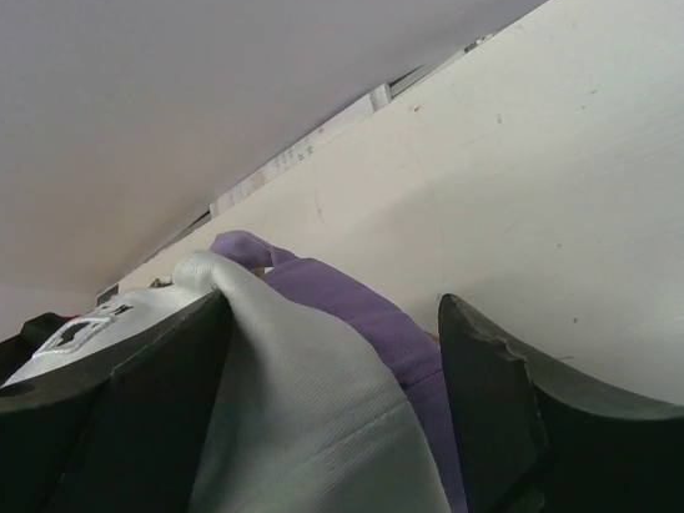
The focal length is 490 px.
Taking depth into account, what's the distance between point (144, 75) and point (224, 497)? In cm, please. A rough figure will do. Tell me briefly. The segment joining point (144, 75) and point (224, 497) has a length of 39 cm.
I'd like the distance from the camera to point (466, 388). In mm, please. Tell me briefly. Measured from the camera, point (466, 388) is 114 mm away.
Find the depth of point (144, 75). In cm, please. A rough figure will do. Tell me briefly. From the lens, point (144, 75) is about 42 cm away.
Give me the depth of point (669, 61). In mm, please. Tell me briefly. In this image, the depth of point (669, 61) is roughly 260 mm.
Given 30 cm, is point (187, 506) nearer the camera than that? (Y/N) Y
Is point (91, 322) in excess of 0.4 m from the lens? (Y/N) N
